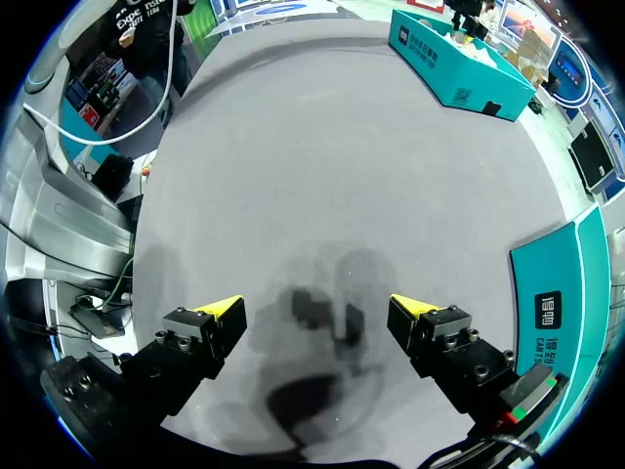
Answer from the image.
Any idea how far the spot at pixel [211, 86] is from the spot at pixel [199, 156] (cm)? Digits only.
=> 26.0
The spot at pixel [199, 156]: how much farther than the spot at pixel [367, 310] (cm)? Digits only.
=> 9.1
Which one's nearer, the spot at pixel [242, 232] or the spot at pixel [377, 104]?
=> spot at pixel [242, 232]
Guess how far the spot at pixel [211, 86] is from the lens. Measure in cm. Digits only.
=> 39.7
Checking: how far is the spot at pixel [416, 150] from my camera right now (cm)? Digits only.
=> 29.1
